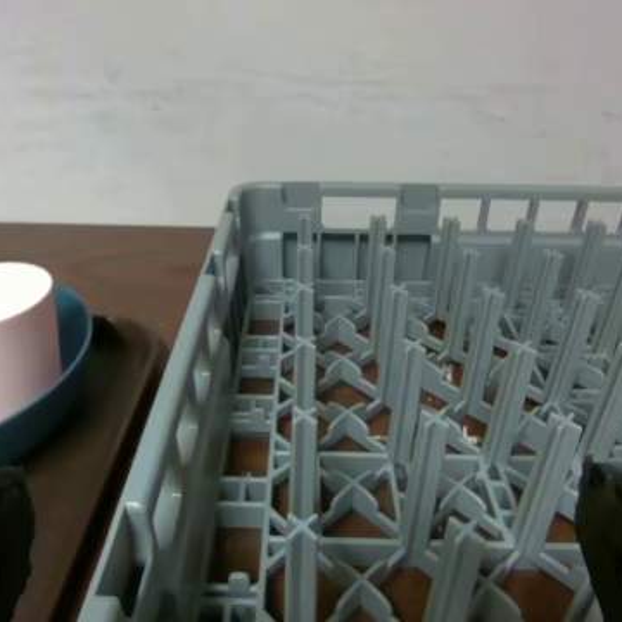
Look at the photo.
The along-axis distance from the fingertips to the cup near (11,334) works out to 0.187 meters.
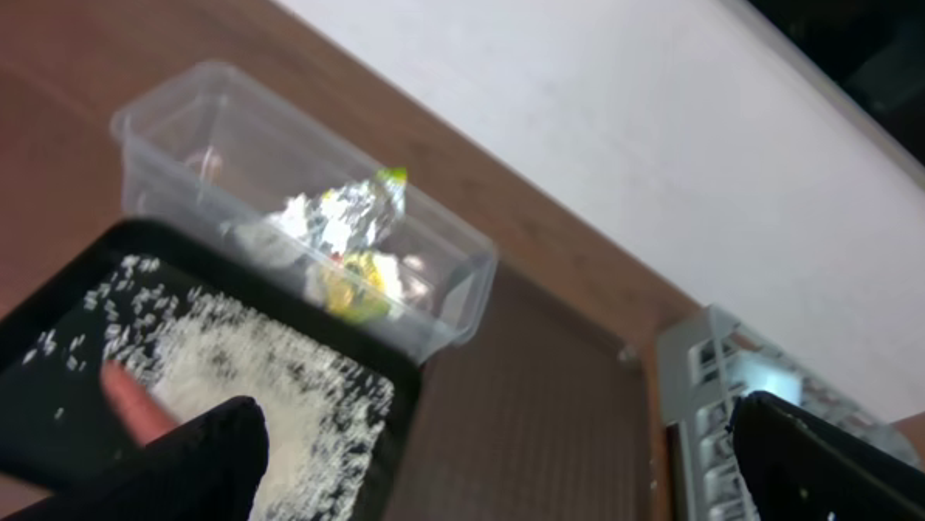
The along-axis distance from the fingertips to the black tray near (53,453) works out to 0.149 meters.
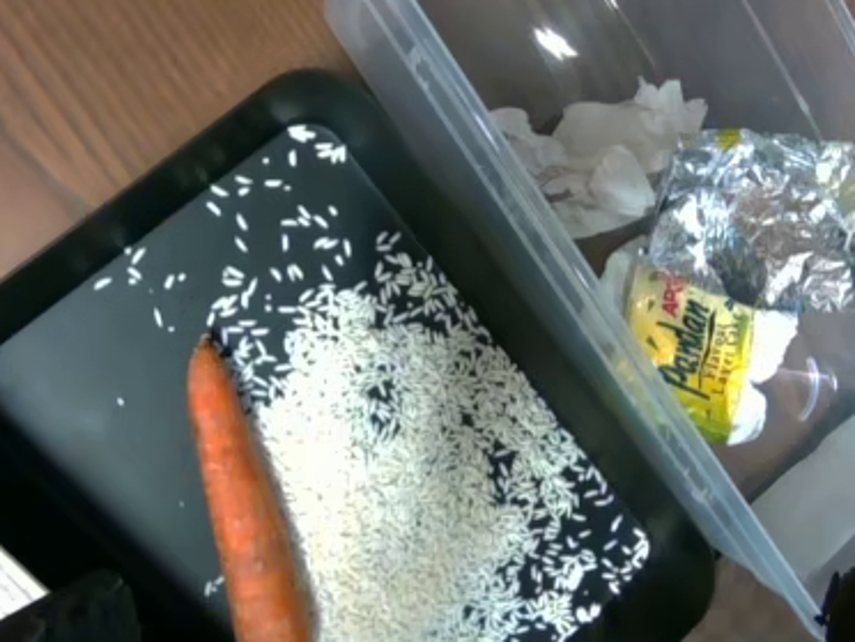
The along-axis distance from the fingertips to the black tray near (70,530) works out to 0.144 meters.
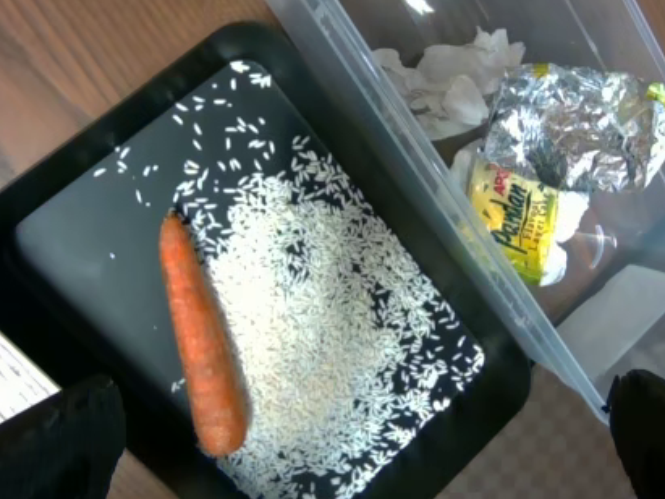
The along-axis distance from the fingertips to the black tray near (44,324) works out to 0.144 meters.
